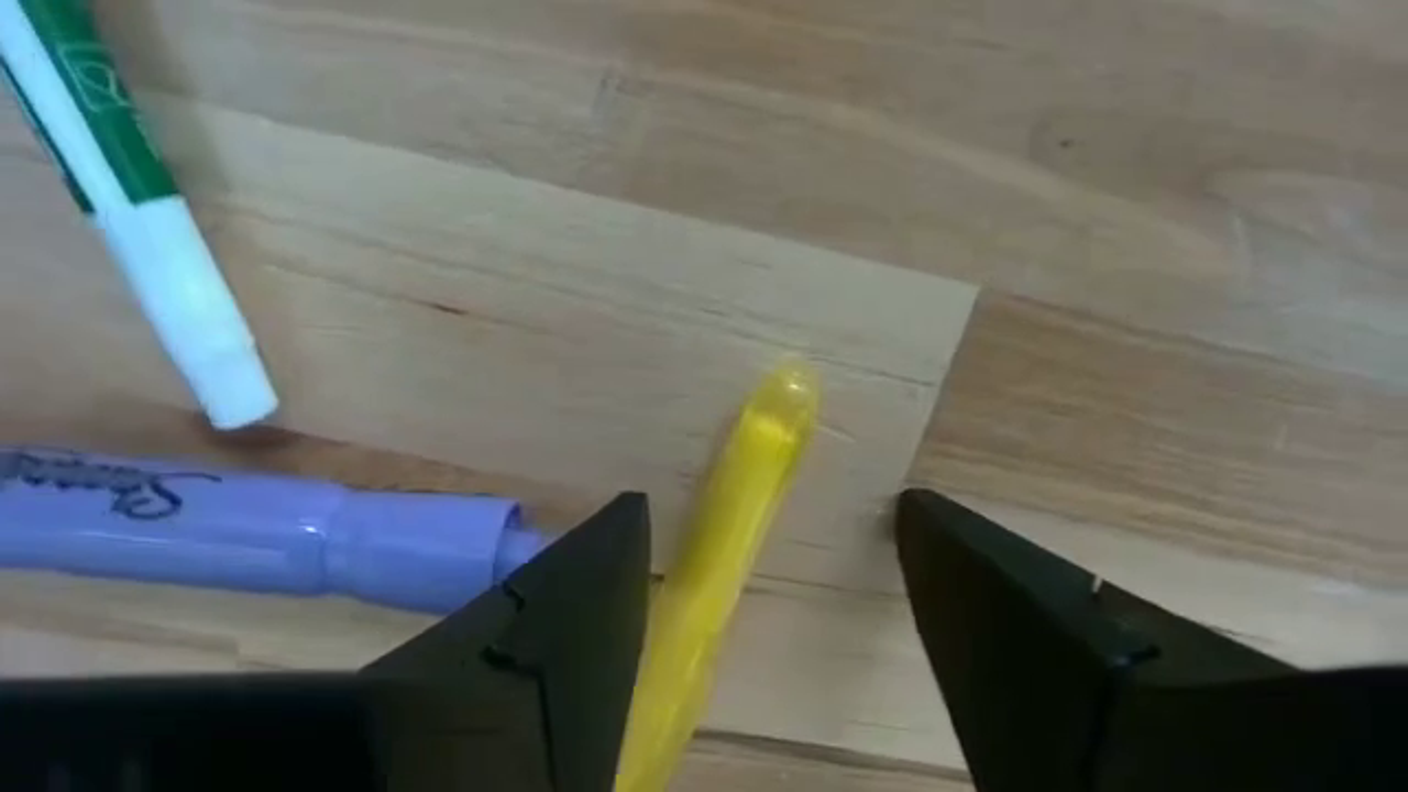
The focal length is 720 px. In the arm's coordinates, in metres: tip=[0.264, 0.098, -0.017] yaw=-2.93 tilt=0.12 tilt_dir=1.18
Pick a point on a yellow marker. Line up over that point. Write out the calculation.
Yellow marker: pixel (696, 597)
Going straight down, the gripper lands at: (785, 517)
Offset right in the image ≈ -0.012 m
Offset up in the image ≈ -0.009 m
Image right, in the arm's axes = (cos(yaw), sin(yaw)) = (cos(-2.93), sin(-2.93)) = (-0.978, -0.210)
Image up, in the arm's axes = (-sin(yaw), cos(yaw)) = (0.210, -0.978)
Move = offset right * image right + offset up * image up = -0.012 * (-0.978, -0.210) + (-0.009) * (0.210, -0.978) = (0.010, 0.011) m
Target = tip + move = (0.264, 0.098) + (0.010, 0.011) = (0.274, 0.109) m
Distance to move = sqrt(0.010^2 + 0.011^2) = 0.015 m
Lined up already (within 0.02 m)? 0.015 < 0.02, so yes
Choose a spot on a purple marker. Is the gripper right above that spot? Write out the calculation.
Purple marker: pixel (155, 520)
Going straight down, the gripper lands at: (785, 517)
Offset right in the image ≈ -0.079 m
Offset up in the image ≈ 0.011 m
Image right, in the arm's axes = (cos(yaw), sin(yaw)) = (cos(-2.93), sin(-2.93)) = (-0.978, -0.210)
Image up, in the arm's axes = (-sin(yaw), cos(yaw)) = (0.210, -0.978)
Move = offset right * image right + offset up * image up = -0.079 * (-0.978, -0.210) + 0.011 * (0.210, -0.978) = (0.080, 0.006) m
Target = tip + move = (0.264, 0.098) + (0.080, 0.006) = (0.344, 0.104) m
Distance to move = sqrt(0.080^2 + 0.006^2) = 0.080 m
Lined up (within 0.02 m)? 0.080 >= 0.02, so no
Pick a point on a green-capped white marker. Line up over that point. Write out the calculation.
Green-capped white marker: pixel (56, 62)
Going straight down, the gripper lands at: (785, 517)
Offset right in the image ≈ -0.078 m
Offset up in the image ≈ 0.063 m
Image right, in the arm's axes = (cos(yaw), sin(yaw)) = (cos(-2.93), sin(-2.93)) = (-0.978, -0.210)
Image up, in the arm's axes = (-sin(yaw), cos(yaw)) = (0.210, -0.978)
Move = offset right * image right + offset up * image up = -0.078 * (-0.978, -0.210) + 0.063 * (0.210, -0.978) = (0.090, -0.045) m
Target = tip + move = (0.264, 0.098) + (0.090, -0.045) = (0.354, 0.053) m
Distance to move = sqrt(0.090^2 + (-0.045)^2) = 0.101 m
Lined up already (within 0.02 m)? 0.101 >= 0.02, so no
